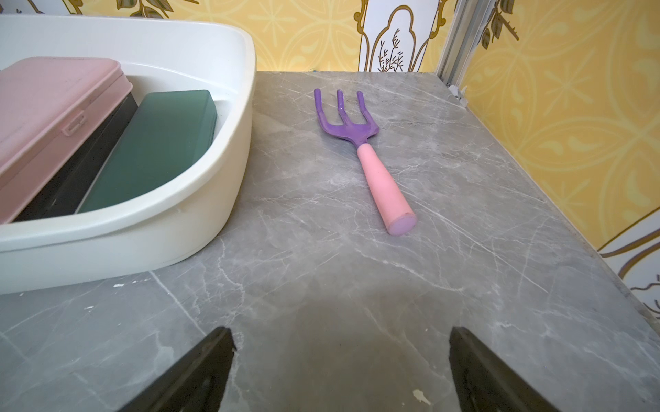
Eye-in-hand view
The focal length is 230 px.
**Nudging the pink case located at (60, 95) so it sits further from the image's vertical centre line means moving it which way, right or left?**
left

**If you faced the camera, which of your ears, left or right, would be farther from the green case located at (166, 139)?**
left

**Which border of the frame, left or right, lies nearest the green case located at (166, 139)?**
left

